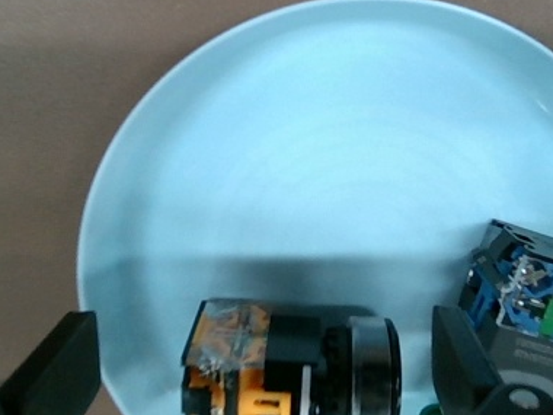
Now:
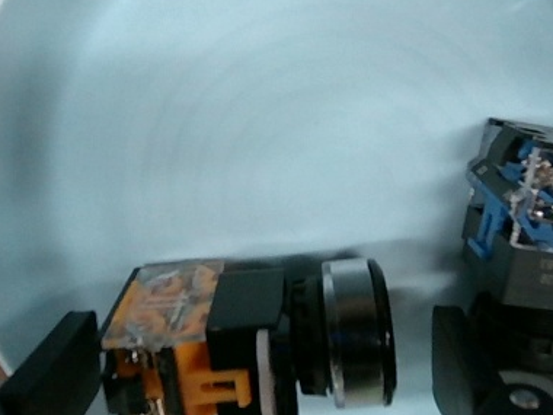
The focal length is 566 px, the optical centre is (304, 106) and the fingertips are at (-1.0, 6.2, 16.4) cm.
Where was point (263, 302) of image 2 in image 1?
[307, 344]
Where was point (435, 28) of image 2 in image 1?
[460, 148]
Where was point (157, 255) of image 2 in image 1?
[220, 292]
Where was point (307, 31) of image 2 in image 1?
[362, 138]
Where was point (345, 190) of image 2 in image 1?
[373, 259]
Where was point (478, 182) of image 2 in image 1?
[476, 268]
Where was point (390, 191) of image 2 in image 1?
[408, 265]
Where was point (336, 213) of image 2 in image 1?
[364, 277]
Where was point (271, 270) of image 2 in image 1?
[310, 316]
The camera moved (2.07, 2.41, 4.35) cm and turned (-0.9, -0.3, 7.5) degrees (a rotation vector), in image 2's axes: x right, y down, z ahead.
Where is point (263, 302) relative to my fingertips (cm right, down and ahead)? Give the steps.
In image 1: (307, 344)
Lens distortion: small
Without the rotation = (307, 344) rotated by (0.9, 0.3, -7.5) degrees = (340, 331)
Parallax in x = 340 - 263 = 77 px
Pixels from centre = 340 - 304 = 36 px
Depth = (focal length * move right - pixels from centre * move ahead) / parallax = (566 * 2.07 - 36 * 4.35) / 77 = (1171.62 - 156.6) / 77 = 1015.02 / 77 = 13.2 cm
Right of the camera = (x - centre x) * depth / focal length = (263 - 304) * 13.2 / 566 = -1.0 cm
Down from the camera = (y - centre y) * depth / focal length = (302 - 106) * 13.2 / 566 = 4.6 cm
Offset = (right, down, depth) - fingertips = (-1.0, 4.6, 13.2) - (-1.0, 6.2, 16.4) = (0.0, -1.6, -3.2) cm
Between the fingers? no
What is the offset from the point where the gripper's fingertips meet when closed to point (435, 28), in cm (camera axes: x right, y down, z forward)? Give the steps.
In image 1: (460, 148)
Lens distortion: small
Without the rotation = (460, 148) rotated by (0.9, 0.3, -7.5) degrees = (467, 118)
Parallax in y = 118 - 28 = 90 px
Pixels from centre = 118 - 106 = 12 px
Depth = (focal length * move down - pixels from centre * move ahead) / parallax = (566 * 2.41 - 12 * 4.35) / 90 = (1364.06 - 52.2) / 90 = 1311.86 / 90 = 14.6 cm
Right of the camera = (x - centre x) * depth / focal length = (435 - 304) * 14.6 / 566 = 3.4 cm
Down from the camera = (y - centre y) * depth / focal length = (28 - 106) * 14.6 / 566 = -2.0 cm
Offset = (right, down, depth) - fingertips = (3.4, -2.0, 14.6) - (-1.0, 6.2, 16.4) = (4.4, -8.2, -1.8) cm
Between the fingers? no
